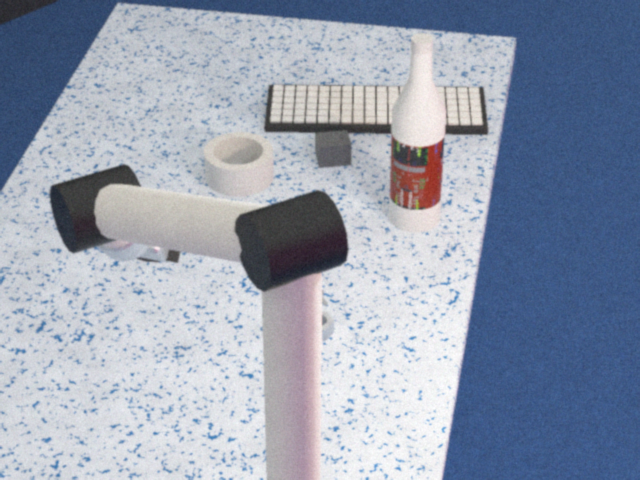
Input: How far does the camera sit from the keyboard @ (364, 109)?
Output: 8.2 ft.
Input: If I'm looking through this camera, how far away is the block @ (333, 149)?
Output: 7.7 ft.
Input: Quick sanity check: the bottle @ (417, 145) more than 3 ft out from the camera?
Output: Yes.
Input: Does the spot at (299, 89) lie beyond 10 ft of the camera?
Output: No.
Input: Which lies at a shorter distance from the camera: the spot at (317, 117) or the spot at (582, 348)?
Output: The spot at (317, 117).
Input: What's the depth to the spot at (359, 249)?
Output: 7.2 ft.
